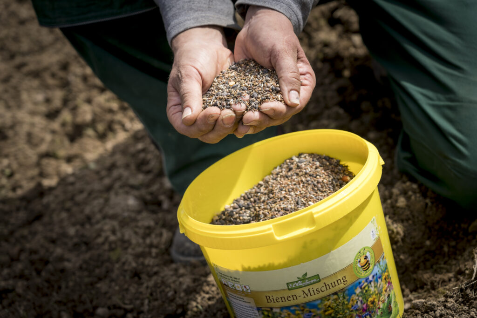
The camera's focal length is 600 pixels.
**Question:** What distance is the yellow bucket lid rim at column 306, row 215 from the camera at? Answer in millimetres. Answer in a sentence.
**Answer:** The camera is separated from the yellow bucket lid rim at column 306, row 215 by 675 mm.

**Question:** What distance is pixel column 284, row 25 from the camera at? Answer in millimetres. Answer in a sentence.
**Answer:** The camera is separated from pixel column 284, row 25 by 817 mm.

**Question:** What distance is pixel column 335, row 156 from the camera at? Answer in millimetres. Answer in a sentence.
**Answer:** The camera is separated from pixel column 335, row 156 by 862 mm.

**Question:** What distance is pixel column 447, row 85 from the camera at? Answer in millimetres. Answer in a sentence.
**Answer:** The camera is separated from pixel column 447, row 85 by 855 mm.

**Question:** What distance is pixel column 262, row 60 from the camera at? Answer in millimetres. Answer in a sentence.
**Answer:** The camera is separated from pixel column 262, row 60 by 823 mm.

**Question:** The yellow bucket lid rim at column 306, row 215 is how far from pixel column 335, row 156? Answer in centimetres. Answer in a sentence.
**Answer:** The yellow bucket lid rim at column 306, row 215 lies at a distance from pixel column 335, row 156 of about 20.8 cm.

